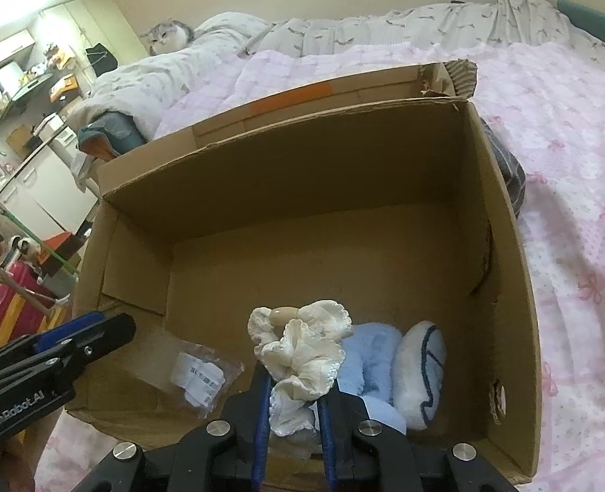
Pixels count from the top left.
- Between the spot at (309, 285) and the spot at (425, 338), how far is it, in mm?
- Around 104 mm, point to point.
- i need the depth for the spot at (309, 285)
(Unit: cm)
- Depth: 23.5 cm.
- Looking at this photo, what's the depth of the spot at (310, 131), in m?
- The depth is 0.174 m.
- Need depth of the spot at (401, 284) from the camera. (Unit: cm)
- Maybe 21.1 cm.
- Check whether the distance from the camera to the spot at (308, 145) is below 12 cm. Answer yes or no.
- no
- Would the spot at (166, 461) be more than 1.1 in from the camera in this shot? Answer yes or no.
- yes
